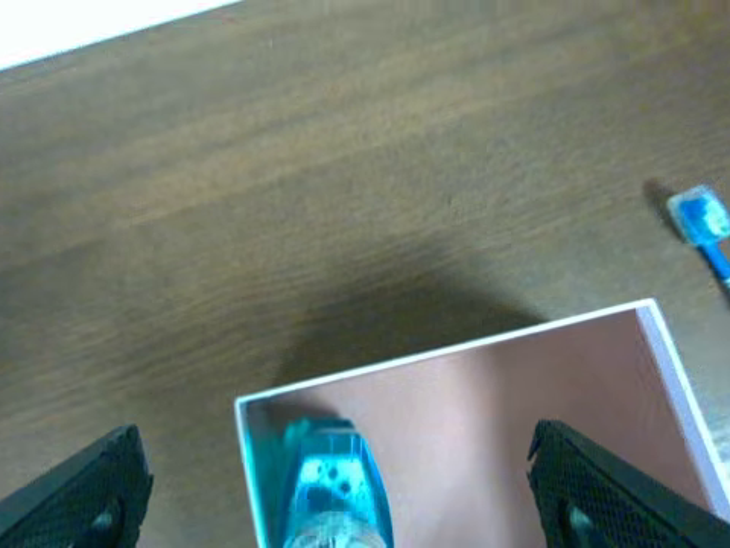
<question>If I drew a straight line from pixel 542,57 to the bottle at 336,439, how long would it be?
A) 150 mm
B) 70 mm
C) 698 mm
D) 324 mm</question>
<answer>D</answer>
<question>What's the camera-distance offset of pixel 221,152 beyond the bottle at 336,439?
A) 80 mm
B) 160 mm</question>
<answer>B</answer>
<question>Give me the depth of pixel 34,235.
A) 199 mm
B) 313 mm</question>
<answer>B</answer>
